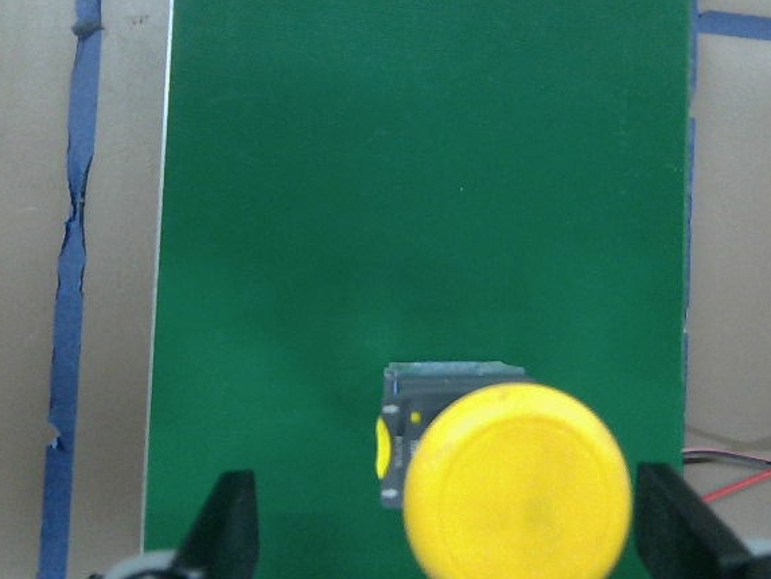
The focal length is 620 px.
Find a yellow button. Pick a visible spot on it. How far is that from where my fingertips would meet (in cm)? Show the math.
Where the fingertips would meet: pixel (442, 485), depth ≈ 16.0 cm
Yellow button: pixel (520, 494), depth ≈ 11.1 cm
Ahead = object depth - fingertip depth = 11.1 - 16.0 = -4.9 cm
Right of the fingertips ≈ 1.0 cm
Down from the fingertips ≈ -1.7 cm
Straight-line distance = √(ahead² + right² + down²) = √((-4.9)² + 1.0² + (-1.7)²) = 5.3 cm
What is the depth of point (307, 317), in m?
0.170
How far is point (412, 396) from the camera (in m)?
0.149
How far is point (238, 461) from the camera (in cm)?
16.7
